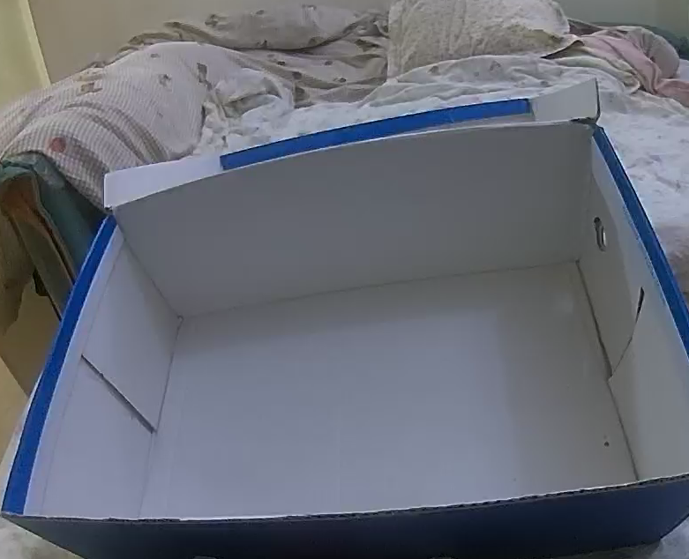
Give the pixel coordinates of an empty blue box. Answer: (380, 544)
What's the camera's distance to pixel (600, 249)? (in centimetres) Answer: 34.3 centimeters
